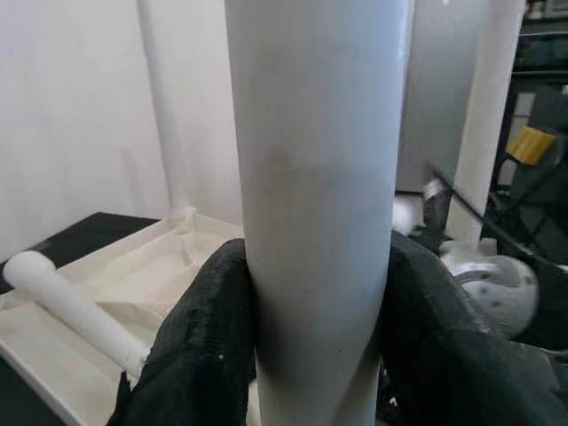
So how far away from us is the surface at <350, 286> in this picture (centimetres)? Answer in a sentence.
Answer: Measured from the camera, the surface at <350, 286> is 6.9 centimeters away.
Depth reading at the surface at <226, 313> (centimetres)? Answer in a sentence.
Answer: From the lens, the surface at <226, 313> is about 6.3 centimeters away.
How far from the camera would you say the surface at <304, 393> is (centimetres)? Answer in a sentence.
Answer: Looking through the camera, the surface at <304, 393> is about 7.8 centimeters away.
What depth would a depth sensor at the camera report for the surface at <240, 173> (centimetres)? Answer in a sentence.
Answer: From the viewpoint of this photo, the surface at <240, 173> is 7.3 centimeters away.
